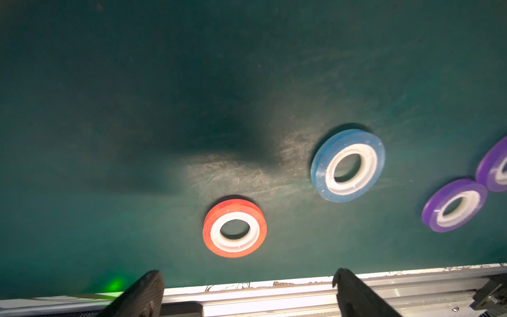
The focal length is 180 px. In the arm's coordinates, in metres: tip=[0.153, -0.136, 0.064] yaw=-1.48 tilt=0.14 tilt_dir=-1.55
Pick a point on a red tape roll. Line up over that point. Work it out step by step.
Red tape roll: at (231, 209)
Where the gripper would land: (242, 205)
Offset right in the picture ≈ -0.008 m
Offset up in the picture ≈ -0.002 m
Picture right, in the arm's axes = (cos(yaw), sin(yaw)) = (cos(-1.48), sin(-1.48)) = (0.091, -0.996)
Picture up, in the arm's axes = (-sin(yaw), cos(yaw)) = (0.996, 0.091)
Move = offset right × picture right + offset up × picture up = -0.008 × (0.091, -0.996) + (-0.002) × (0.996, 0.091) = (-0.003, 0.008) m
Target = tip + move = (0.153, -0.136) + (-0.003, 0.008) = (0.150, -0.128) m
Length of the move = √((-0.003)² + 0.008²) = 0.009 m
Lined up to begin with (within 0.02 m)? 0.009 < 0.02, so yes
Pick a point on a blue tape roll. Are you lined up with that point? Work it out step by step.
Blue tape roll: at (352, 141)
Where the gripper would land: (242, 205)
Offset right in the picture ≈ 0.079 m
Offset up in the picture ≈ 0.046 m
Picture right, in the arm's axes = (cos(yaw), sin(yaw)) = (cos(-1.48), sin(-1.48)) = (0.091, -0.996)
Picture up, in the arm's axes = (-sin(yaw), cos(yaw)) = (0.996, 0.091)
Move = offset right × picture right + offset up × picture up = 0.079 × (0.091, -0.996) + 0.046 × (0.996, 0.091) = (0.053, -0.074) m
Target = tip + move = (0.153, -0.136) + (0.053, -0.074) = (0.206, -0.210) m
Length of the move = √(0.053² + (-0.074)²) = 0.091 m
Lined up (within 0.02 m)? 0.091 ≥ 0.02, so no
